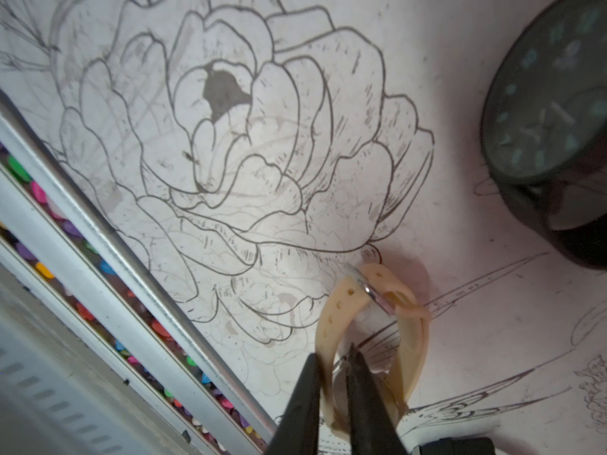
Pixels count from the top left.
How far is the black watch seen at x=594, y=112 from where the fingertips are (centimeters)? Number only. 9.7
